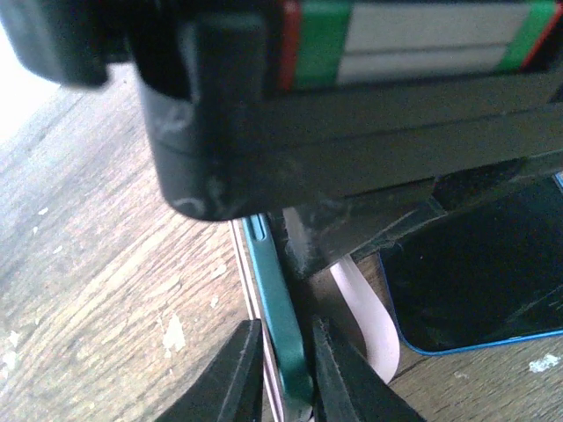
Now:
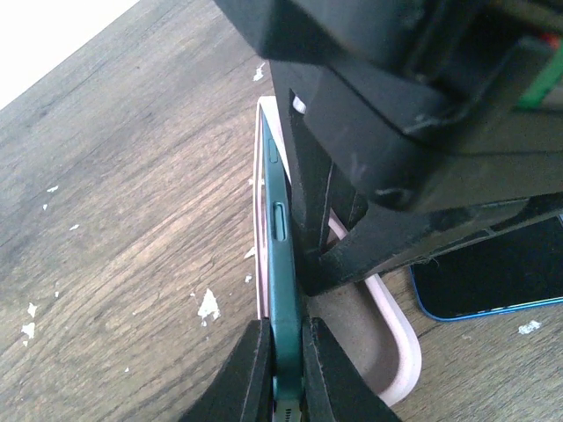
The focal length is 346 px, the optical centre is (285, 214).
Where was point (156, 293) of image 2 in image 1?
[125, 319]
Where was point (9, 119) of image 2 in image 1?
[14, 144]
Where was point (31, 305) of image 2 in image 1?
[13, 333]
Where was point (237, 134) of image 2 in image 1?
hidden
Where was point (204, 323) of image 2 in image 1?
[168, 354]
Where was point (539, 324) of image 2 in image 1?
[557, 360]
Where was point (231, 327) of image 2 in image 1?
[195, 358]
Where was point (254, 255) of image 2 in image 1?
[221, 274]
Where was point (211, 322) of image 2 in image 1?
[175, 352]
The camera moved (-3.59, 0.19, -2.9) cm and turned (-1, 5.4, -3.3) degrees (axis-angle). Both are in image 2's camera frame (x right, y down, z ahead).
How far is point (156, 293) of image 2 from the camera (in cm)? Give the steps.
In image 1: (125, 319)
Lens distortion: small
With the camera's turn undone = (125, 319) rotated by (1, -5.4, 3.3) degrees = (78, 307)
Disparity in x = 78 − 156 = -78 px
Pixels from centre = 78 − 285 = -207 px
Depth = (focal length × move right − pixels from centre × move ahead) ÷ disparity = (346 × (-3.59) − (-207) × (-2.9)) ÷ (-78) = (-1242.14 − 600.3) ÷ (-78) = -1842.44 ÷ (-78) = 23.6 cm
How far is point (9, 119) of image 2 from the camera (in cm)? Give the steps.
In image 1: (14, 144)
Lens distortion: small
With the camera's turn undone = (14, 144) rotated by (1, -5.4, 3.3) degrees = (-39, 114)
Disparity in x = -39 − 9 = -48 px
Pixels from centre = -39 − 285 = -324 px
Depth = (focal length × move right − pixels from centre × move ahead) ÷ disparity = (346 × (-3.59) − (-324) × (-2.9)) ÷ (-48) = (-1242.14 − 939.6) ÷ (-48) = -2181.74 ÷ (-48) = 45.5 cm
